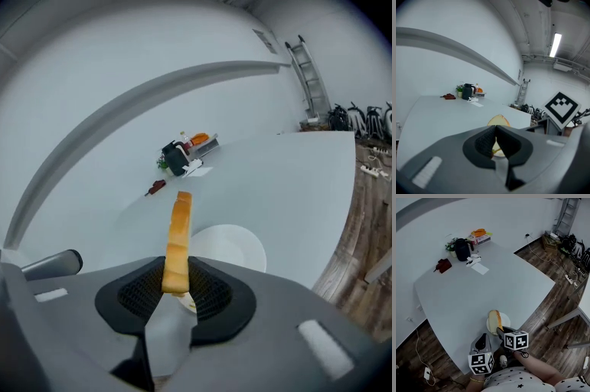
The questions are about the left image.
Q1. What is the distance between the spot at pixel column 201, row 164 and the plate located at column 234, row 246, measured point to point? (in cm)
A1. 55.6 cm.

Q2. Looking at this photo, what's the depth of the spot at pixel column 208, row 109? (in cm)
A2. 93.5 cm.

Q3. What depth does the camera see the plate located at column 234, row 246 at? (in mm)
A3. 177 mm.

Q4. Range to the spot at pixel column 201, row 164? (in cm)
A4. 66.5 cm.

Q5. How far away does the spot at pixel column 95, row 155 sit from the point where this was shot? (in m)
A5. 0.669 m.

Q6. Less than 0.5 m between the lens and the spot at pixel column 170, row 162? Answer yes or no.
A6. No.

